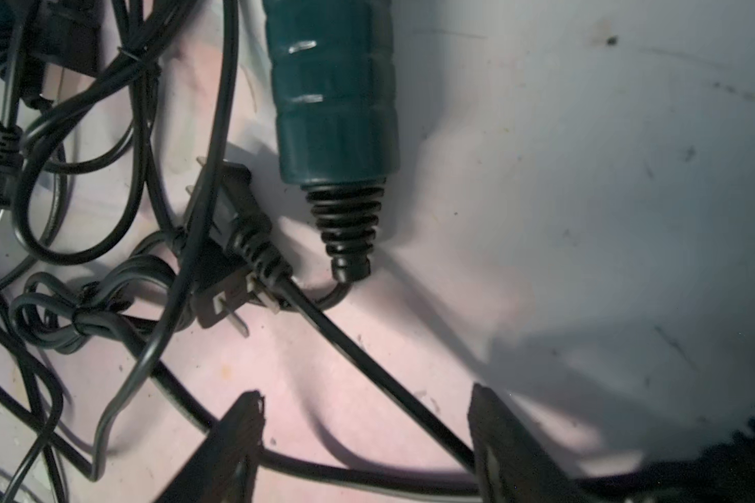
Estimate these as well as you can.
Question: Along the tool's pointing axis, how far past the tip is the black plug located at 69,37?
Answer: 9.4 cm

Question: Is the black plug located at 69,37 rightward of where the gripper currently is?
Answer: no

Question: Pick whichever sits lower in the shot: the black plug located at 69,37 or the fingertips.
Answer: the fingertips

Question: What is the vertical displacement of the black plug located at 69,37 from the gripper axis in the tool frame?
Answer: 8.3 cm up

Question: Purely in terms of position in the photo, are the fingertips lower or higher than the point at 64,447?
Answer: higher

